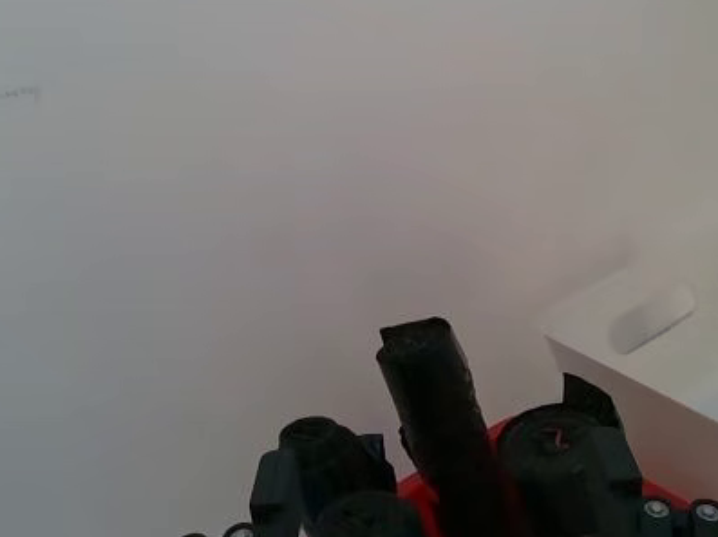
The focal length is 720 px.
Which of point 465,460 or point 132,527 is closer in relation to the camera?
point 465,460

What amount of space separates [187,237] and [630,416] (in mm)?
279

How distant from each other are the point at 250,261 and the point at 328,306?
2.49 inches

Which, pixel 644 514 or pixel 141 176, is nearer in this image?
pixel 644 514

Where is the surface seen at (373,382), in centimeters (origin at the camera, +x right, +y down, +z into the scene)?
(1.1, 8.1, 51.5)

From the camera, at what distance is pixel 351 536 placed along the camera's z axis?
0.823ft

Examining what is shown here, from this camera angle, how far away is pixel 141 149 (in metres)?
0.42

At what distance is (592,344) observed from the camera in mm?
482

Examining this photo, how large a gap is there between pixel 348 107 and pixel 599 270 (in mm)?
258

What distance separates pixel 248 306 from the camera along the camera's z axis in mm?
468

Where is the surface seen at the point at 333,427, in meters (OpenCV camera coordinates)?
(-0.011, 0.073, 0.334)

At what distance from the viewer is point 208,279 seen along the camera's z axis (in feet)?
1.49

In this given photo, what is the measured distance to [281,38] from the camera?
0.44 m

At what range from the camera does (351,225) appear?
1.590 ft

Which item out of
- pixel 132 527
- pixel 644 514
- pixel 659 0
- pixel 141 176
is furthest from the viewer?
pixel 659 0

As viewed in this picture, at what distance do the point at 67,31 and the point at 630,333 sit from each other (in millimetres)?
405

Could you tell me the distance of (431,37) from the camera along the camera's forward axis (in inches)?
18.90

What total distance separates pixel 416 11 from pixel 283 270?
0.20 meters

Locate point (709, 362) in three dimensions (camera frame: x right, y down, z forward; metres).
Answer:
(0.262, 0.071, 0.517)

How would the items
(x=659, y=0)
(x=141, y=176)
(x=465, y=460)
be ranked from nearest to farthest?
1. (x=465, y=460)
2. (x=141, y=176)
3. (x=659, y=0)

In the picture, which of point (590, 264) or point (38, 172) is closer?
point (38, 172)

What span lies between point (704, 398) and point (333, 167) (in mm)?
315

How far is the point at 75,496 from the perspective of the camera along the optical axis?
448 mm
